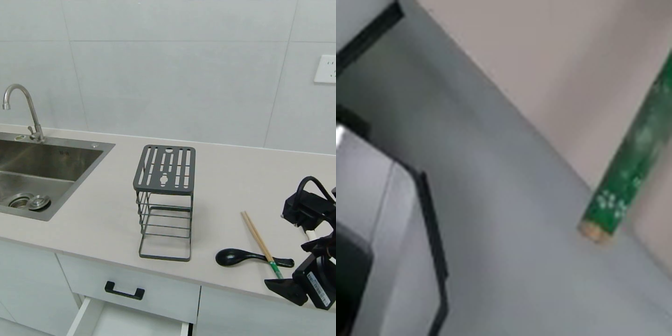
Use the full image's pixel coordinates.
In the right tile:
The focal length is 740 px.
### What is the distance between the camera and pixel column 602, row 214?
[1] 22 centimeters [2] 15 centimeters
[1] 22 centimeters

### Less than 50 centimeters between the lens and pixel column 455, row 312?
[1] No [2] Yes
[1] No

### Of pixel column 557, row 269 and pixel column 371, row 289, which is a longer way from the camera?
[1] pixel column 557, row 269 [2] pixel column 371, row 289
[1] pixel column 557, row 269

